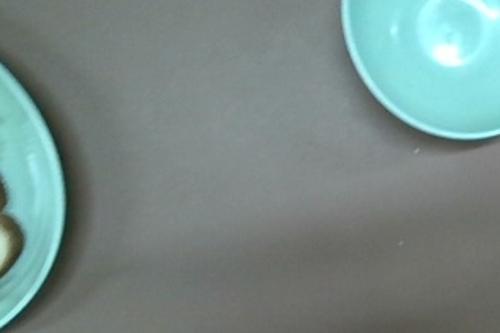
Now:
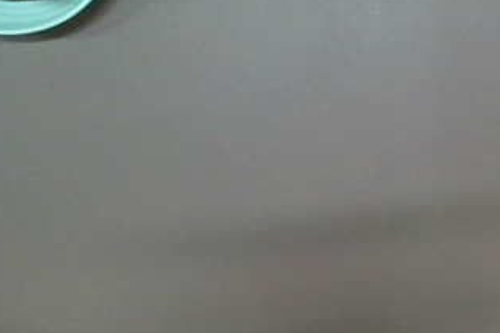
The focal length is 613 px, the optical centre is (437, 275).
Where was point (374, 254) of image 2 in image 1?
out of view
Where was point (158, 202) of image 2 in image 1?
out of view
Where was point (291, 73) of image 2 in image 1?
[300, 330]
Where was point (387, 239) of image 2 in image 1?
out of view
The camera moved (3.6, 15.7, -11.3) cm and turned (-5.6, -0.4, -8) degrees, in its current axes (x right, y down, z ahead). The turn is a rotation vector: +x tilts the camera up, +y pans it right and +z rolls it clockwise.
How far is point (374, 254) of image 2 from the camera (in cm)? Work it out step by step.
Match in image 1: out of view, so can't triangulate
Depth by eye ≈ 58.0 cm
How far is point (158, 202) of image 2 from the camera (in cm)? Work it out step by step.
Match in image 1: out of view, so can't triangulate
Depth by eye ≈ 54.3 cm
